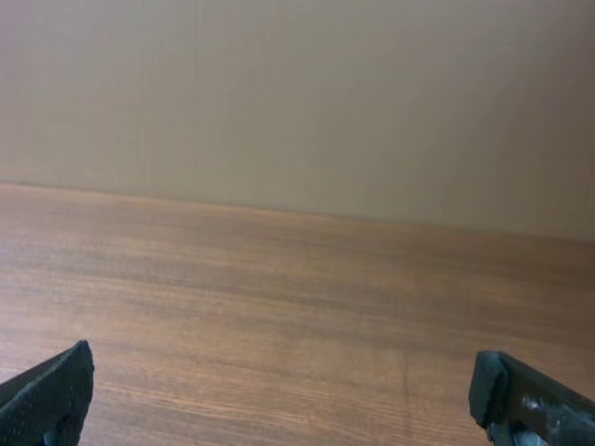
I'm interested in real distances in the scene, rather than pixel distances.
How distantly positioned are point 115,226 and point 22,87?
278 mm

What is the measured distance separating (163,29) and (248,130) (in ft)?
0.594

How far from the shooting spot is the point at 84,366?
90mm

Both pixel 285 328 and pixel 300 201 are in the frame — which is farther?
pixel 300 201

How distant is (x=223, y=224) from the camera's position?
580 millimetres

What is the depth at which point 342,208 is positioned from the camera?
25.05 inches

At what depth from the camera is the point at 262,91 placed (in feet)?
1.883

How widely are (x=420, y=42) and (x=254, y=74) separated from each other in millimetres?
227

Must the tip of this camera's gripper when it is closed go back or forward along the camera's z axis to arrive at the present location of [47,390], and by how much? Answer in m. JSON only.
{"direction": "back", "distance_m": 0.019}

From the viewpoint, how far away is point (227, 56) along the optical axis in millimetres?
559

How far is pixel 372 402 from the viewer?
316mm

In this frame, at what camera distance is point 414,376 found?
0.344 m

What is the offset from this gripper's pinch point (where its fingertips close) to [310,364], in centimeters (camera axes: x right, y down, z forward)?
(1.3, 8.8, 25.2)

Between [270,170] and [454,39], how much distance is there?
1.010ft

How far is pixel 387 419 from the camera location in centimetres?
30.2

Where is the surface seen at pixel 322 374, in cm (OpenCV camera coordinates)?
(2.1, 12.8, 33.8)

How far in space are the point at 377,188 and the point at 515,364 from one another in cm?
54.5

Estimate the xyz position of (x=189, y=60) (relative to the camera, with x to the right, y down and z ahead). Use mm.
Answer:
(-154, -232, 566)

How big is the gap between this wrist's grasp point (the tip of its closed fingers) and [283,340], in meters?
0.287

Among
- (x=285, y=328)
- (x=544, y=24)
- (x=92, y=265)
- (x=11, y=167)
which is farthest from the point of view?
(x=11, y=167)

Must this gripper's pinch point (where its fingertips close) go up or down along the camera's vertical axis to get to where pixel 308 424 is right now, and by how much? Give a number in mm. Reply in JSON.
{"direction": "down", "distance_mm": 113}

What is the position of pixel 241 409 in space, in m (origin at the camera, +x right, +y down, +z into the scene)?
(-0.043, 0.141, 0.301)

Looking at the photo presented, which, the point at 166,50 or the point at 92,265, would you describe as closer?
the point at 92,265

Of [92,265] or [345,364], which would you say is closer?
[345,364]

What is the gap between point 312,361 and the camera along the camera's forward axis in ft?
1.155

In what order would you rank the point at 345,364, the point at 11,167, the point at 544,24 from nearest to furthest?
the point at 345,364
the point at 544,24
the point at 11,167

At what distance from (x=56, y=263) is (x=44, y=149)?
11.14 inches
